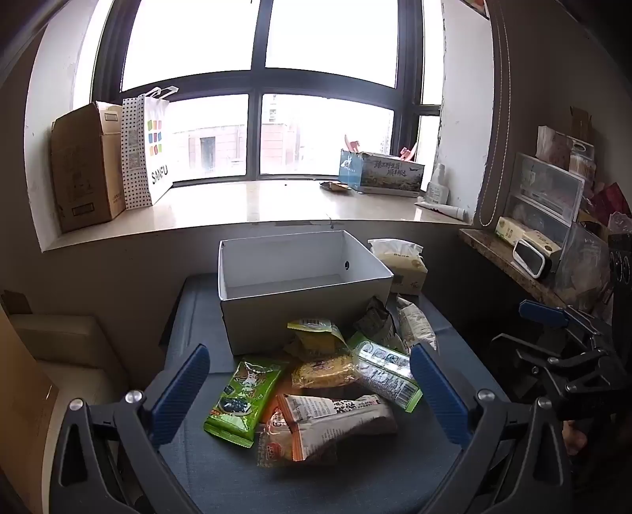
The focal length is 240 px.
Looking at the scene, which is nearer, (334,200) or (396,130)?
(334,200)

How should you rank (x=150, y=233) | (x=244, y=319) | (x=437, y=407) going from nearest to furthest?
1. (x=437, y=407)
2. (x=244, y=319)
3. (x=150, y=233)

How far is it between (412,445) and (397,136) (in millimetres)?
1260

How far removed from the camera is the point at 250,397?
297 mm

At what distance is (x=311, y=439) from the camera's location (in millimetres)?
213

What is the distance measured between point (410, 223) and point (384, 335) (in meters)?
0.41

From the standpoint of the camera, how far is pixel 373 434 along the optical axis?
0.28 meters

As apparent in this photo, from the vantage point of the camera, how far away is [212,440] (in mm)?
251

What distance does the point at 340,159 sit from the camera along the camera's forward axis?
3.356 feet

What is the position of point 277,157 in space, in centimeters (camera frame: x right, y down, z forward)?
(-16.0, -53.6, 102.2)

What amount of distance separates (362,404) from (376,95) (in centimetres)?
122.6

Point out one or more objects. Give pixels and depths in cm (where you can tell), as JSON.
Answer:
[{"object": "cardboard box", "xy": [87, 166]}, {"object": "yellow packet", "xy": [316, 336], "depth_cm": 34.6}, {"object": "shopping bag", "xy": [148, 154], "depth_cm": 62.0}, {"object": "cluttered shelf", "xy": [510, 257], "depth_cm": 56.4}, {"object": "dark blue tabletop", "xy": [356, 475], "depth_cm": 22.6}, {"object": "empty white box", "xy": [304, 312], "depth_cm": 38.0}]

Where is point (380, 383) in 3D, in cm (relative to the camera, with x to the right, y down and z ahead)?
(9.2, 14.6, 29.2)

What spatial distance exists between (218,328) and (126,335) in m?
0.49

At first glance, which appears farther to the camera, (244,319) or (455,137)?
(455,137)

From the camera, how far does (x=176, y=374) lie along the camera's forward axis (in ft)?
0.26

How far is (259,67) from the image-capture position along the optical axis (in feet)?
2.41

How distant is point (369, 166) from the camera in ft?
2.80
